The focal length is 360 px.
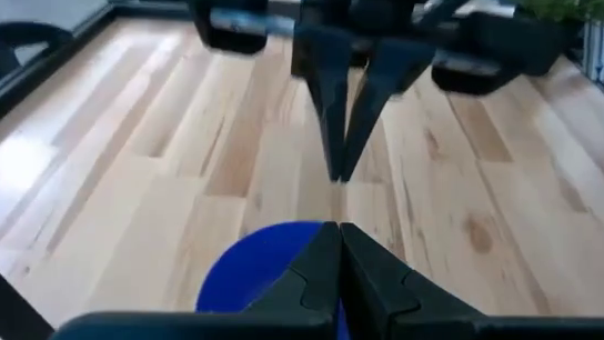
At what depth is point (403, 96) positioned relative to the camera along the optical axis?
467 mm

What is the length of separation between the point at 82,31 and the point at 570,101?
692 mm

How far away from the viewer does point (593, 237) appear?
0.30 m

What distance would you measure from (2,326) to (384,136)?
34.9 cm

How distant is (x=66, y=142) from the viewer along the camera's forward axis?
1.229 ft

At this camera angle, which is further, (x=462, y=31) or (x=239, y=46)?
(x=239, y=46)

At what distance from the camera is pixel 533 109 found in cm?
45.5

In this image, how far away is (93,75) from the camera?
47.6 cm

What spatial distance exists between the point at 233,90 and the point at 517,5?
391 mm

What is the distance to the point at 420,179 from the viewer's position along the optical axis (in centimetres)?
35.1

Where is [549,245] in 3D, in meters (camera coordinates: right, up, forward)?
(0.211, -0.064, 0.298)

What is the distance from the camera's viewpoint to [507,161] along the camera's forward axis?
376mm

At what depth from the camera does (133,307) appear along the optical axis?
0.25 metres

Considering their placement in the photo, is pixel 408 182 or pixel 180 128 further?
pixel 180 128

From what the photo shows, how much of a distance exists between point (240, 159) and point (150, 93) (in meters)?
0.17

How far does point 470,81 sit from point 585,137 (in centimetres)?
29.7

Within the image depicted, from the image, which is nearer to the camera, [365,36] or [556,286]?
[365,36]

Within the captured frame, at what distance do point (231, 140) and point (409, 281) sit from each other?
0.34 metres

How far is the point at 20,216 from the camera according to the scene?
0.996 feet

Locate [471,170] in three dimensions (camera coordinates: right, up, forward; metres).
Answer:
(0.174, -0.001, 0.364)

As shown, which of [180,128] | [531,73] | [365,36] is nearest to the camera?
[365,36]

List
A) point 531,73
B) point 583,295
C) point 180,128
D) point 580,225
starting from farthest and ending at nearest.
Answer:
point 531,73 → point 180,128 → point 580,225 → point 583,295

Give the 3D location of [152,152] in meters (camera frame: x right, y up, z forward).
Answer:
(-0.151, 0.017, 0.367)
